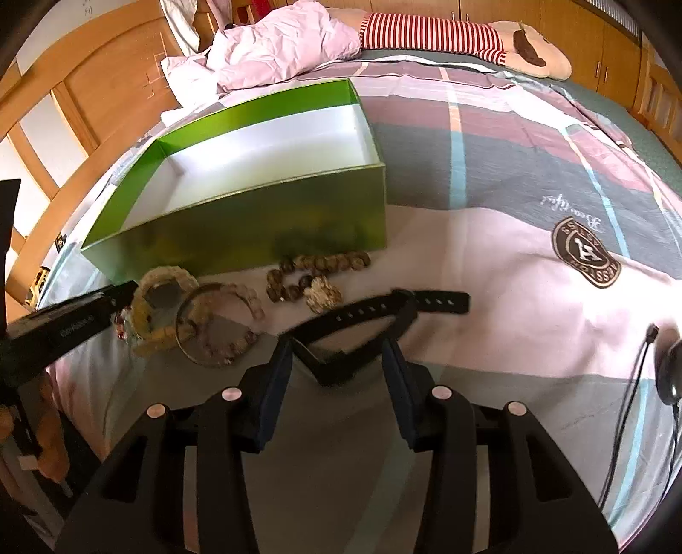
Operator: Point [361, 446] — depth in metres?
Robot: 0.121m
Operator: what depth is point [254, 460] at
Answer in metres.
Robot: 0.122m
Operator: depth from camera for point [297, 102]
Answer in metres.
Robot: 0.257m
